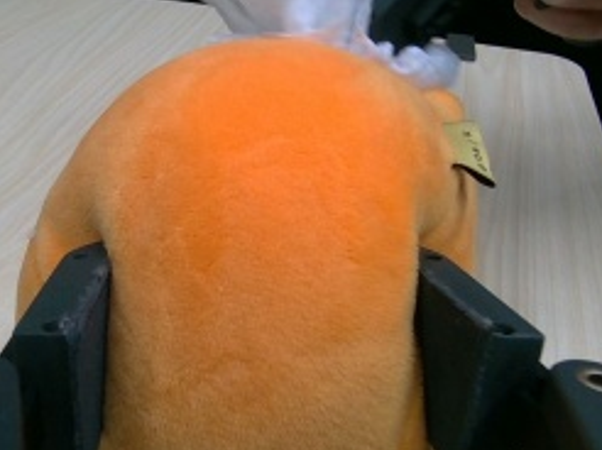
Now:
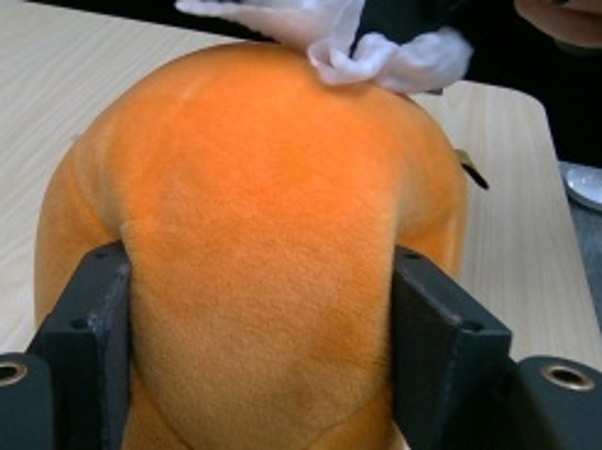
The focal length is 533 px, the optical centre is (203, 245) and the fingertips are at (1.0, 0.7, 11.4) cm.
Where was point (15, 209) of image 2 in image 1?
[43, 181]
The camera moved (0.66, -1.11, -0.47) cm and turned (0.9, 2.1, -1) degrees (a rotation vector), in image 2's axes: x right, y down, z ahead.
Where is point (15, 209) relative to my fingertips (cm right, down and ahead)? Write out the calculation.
Same point in image 1: (43, 181)
Lens distortion: small
Corrected for the turn = (43, 181) rotated by (-0.9, -2.1, 1) degrees = (23, 186)
Parallax in y = 186 − 209 = -23 px
Pixels from centre = 186 − 245 = -59 px
Depth = (focal length × move down − pixels from centre × move ahead) / parallax = (533 × (-1.11) − (-59) × (-0.47)) / (-23) = (-591.63 − 27.73) / (-23) = -619.36 / (-23) = 26.9 cm
Right of the camera = (x − centre x) × depth / focal length = (15 − 203) × 26.9 / 533 = -9.5 cm
Down from the camera = (y − centre y) × depth / focal length = (209 − 245) × 26.9 / 533 = -1.8 cm
From the fingertips = (right, down, depth) − fingertips = (-9.5, -1.8, 26.9) − (1.0, 0.7, 11.4) = (-10.5, -2.5, 15.5) cm
If I closed now, would that point be between the fingertips? no
